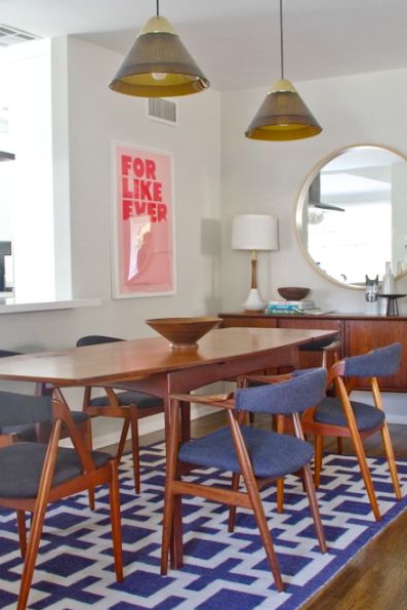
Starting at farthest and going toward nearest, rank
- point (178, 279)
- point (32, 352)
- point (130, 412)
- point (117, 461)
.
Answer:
point (178, 279)
point (32, 352)
point (130, 412)
point (117, 461)

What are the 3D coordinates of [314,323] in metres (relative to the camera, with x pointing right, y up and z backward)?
(0.78, -0.13, -5.42)

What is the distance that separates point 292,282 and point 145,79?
9.73ft

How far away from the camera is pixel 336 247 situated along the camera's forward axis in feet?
19.3

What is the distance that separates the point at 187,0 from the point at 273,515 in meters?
2.70

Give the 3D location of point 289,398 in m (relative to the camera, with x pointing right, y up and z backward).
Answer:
(0.30, -0.33, -2.67)

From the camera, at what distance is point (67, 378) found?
8.43ft

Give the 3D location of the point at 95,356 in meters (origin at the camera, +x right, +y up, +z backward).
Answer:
(-0.46, -0.22, -3.32)

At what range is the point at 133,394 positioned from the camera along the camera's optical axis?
13.6 ft

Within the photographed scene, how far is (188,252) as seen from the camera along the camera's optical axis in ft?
19.6

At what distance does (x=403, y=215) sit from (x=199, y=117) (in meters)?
1.78

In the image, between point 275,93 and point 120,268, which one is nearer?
point 275,93

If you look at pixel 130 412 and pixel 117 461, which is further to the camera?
pixel 130 412

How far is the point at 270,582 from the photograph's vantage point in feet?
8.94

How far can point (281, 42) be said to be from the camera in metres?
4.63

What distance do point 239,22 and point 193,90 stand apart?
128 cm

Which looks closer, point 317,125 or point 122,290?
point 317,125

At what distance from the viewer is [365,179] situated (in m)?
5.76

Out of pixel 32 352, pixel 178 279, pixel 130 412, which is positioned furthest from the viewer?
pixel 178 279

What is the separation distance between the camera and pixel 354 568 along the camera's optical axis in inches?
112

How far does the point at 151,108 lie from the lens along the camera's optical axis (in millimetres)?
5489

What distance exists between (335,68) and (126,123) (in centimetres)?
158

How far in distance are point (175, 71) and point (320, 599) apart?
6.50 ft
